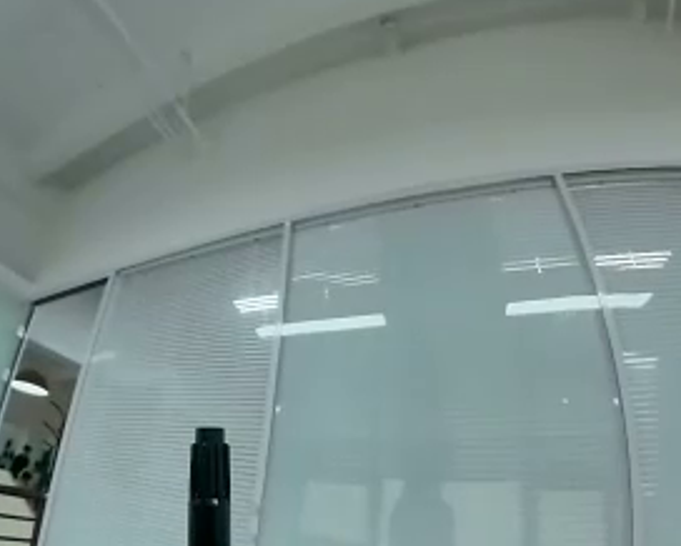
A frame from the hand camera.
Query: If I'm looking through this camera, how far away is the spot at column 289, row 437? Answer in m.
Result: 1.16
Query: How much distance separates the camera from the spot at column 411, row 149? Answer in m.
Result: 1.74
Query: Of the spot at column 133, row 161 and the spot at column 304, row 482, which is a longer way from the camera?
Result: spot at column 133, row 161
Query: Estimate depth: the spot at column 429, row 36. Answer in m.
Result: 2.19
